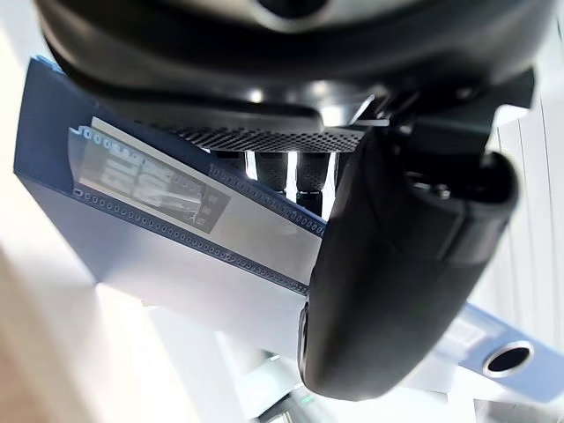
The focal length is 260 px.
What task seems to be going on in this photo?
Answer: Reaching for or handling an office file
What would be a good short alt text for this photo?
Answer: Black gripper over a blue binder
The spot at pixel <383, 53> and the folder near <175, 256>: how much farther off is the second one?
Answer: Estimated 7.3 centimetres.
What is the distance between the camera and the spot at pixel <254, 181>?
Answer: I'd estimate 9.2 centimetres.
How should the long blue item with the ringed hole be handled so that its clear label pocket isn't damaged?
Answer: Grip it gently by its firm edges and avoid scraping or pulling at the clear pocket.
